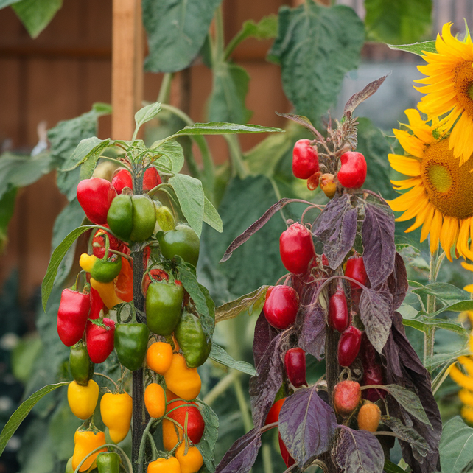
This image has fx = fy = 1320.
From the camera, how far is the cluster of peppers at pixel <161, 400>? Close to 130.7 centimeters.
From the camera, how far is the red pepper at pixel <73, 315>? Close to 129.1 centimeters.
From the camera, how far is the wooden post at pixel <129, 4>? Close to 189.0 centimeters.
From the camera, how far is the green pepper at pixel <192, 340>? Close to 129.0 centimeters.
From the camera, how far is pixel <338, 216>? Close to 122.1 centimeters.
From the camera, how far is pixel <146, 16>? Close to 184.2 centimeters.
